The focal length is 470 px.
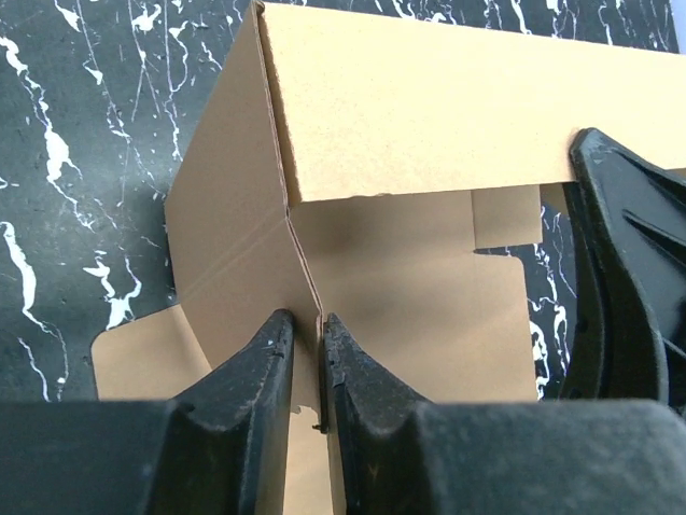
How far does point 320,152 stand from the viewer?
13.4 cm

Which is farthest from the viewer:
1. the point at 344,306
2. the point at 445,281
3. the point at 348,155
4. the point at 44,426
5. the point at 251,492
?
the point at 445,281

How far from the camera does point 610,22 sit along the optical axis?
537 mm

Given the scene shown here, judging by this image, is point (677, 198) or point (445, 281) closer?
point (677, 198)

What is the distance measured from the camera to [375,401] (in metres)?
0.077

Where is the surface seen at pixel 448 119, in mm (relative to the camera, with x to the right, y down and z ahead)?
(36, -47, 162)

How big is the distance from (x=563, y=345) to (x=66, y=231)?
0.450 metres

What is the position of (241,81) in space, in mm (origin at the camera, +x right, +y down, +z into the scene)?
(-32, -56, 147)

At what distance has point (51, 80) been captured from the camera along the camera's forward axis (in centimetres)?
25.1

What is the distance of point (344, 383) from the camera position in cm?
8.7

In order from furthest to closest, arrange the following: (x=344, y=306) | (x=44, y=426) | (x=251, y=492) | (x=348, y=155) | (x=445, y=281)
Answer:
(x=445, y=281) → (x=344, y=306) → (x=348, y=155) → (x=251, y=492) → (x=44, y=426)

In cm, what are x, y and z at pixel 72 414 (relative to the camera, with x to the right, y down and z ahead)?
(-1.9, 1.1, 3.2)

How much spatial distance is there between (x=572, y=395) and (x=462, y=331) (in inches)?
6.71

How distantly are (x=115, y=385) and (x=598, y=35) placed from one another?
582mm

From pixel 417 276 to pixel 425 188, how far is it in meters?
0.210

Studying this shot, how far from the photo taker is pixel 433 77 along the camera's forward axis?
6.41 inches

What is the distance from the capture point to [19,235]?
24.1cm

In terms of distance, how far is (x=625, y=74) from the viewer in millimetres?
222

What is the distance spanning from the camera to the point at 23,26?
24.5cm

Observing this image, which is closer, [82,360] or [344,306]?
[82,360]

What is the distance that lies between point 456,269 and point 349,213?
0.358 ft

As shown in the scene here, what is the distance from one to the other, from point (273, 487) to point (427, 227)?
0.278m

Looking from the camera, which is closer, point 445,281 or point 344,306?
point 344,306
